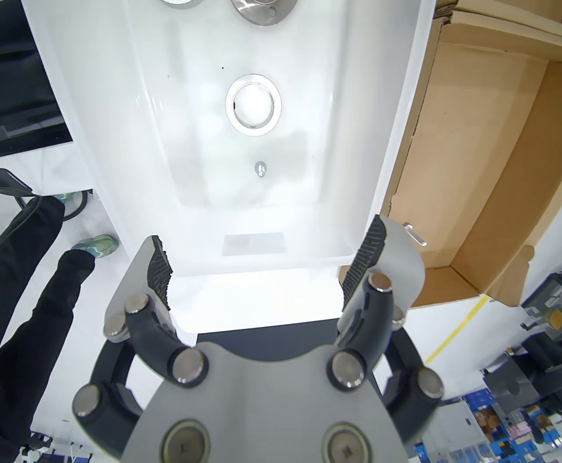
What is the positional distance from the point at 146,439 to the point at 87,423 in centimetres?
2.8

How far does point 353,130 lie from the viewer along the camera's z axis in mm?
211

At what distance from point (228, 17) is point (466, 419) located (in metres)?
6.538

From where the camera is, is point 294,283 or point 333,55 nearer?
point 333,55

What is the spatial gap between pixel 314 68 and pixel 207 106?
101 mm

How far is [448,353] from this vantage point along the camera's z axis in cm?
238.7

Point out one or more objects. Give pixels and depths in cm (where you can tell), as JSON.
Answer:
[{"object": "small metal pin", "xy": [416, 235]}, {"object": "small bolt", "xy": [260, 168], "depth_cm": 22.6}, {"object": "steel ring", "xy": [254, 102]}, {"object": "flange", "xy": [262, 8]}]

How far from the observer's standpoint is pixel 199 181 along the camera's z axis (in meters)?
0.234

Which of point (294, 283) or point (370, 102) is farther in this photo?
point (294, 283)

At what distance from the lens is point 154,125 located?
0.651 ft

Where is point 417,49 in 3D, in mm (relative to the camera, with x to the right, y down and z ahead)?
(77, -91, 100)

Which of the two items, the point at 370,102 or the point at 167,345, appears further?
the point at 370,102

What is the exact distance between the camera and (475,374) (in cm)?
297.4

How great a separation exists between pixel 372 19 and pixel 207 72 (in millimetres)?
144

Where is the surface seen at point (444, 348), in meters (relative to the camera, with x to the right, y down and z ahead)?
(2.049, 1.437, 2.290)

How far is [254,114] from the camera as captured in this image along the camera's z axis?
198mm

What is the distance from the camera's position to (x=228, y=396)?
0.052m

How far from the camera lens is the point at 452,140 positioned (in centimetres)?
22.7
